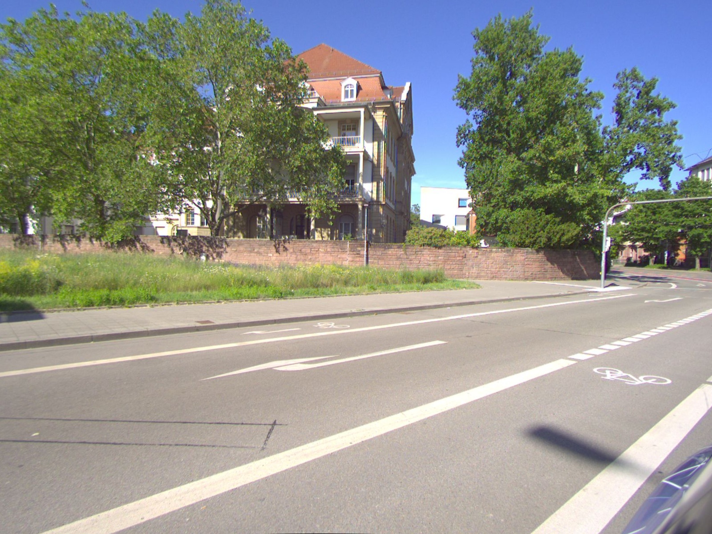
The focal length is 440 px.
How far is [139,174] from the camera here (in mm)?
26707

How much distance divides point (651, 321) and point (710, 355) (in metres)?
4.93

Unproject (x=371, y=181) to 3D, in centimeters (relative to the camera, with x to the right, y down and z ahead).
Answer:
(147, -790, 4253)

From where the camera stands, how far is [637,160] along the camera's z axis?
3291cm

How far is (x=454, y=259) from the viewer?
101 ft

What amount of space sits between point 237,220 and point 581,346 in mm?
40740

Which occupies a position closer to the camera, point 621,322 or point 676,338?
point 676,338

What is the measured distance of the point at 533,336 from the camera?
942cm

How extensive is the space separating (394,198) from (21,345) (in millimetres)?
47348

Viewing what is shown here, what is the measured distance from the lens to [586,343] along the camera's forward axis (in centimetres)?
867

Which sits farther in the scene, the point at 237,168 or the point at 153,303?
the point at 237,168

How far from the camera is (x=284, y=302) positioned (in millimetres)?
13069

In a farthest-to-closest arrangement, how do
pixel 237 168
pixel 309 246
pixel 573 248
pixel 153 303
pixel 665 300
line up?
pixel 573 248 > pixel 309 246 > pixel 237 168 > pixel 665 300 > pixel 153 303

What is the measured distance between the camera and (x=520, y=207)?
34.4 m

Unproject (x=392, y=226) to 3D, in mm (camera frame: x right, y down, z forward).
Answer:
(3957, -4341, 49551)

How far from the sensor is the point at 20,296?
10494 millimetres

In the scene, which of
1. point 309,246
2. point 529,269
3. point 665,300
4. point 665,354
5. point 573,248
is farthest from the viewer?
point 573,248

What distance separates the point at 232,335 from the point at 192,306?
11.0 ft

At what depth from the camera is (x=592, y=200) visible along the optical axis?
107 ft

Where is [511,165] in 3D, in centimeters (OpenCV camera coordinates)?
(1135, -720, 3346)

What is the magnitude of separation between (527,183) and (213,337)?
3030 cm

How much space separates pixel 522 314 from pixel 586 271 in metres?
27.5

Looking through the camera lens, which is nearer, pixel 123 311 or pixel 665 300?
pixel 123 311
